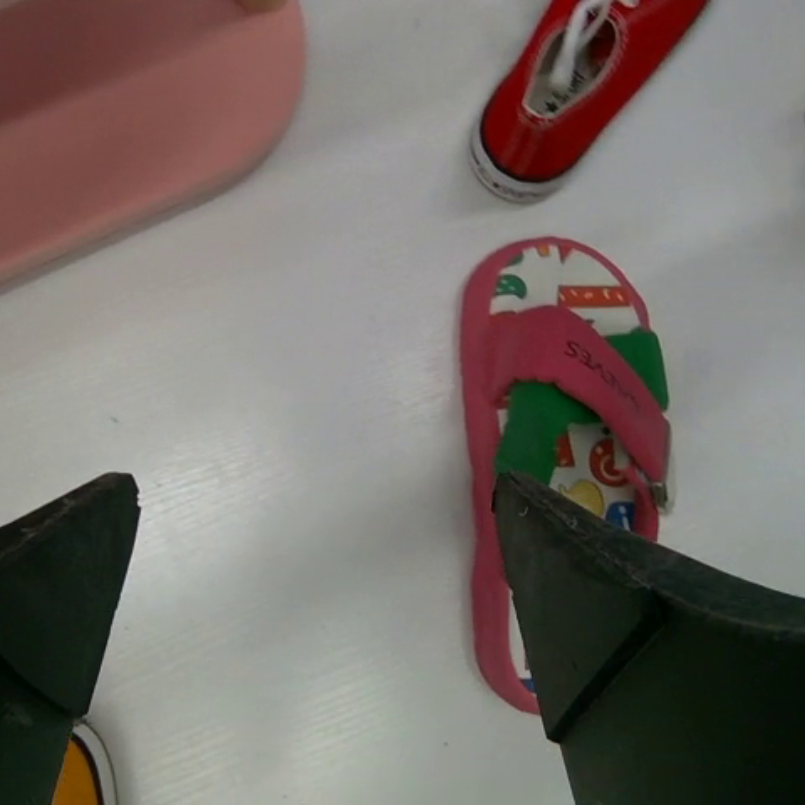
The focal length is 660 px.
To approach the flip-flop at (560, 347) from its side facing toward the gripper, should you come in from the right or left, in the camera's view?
Left

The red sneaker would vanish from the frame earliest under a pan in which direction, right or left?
Left

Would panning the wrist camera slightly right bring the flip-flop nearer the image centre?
Yes

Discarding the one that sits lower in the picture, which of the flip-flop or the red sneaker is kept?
The red sneaker

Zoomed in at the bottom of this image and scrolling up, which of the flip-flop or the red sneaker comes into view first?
The flip-flop

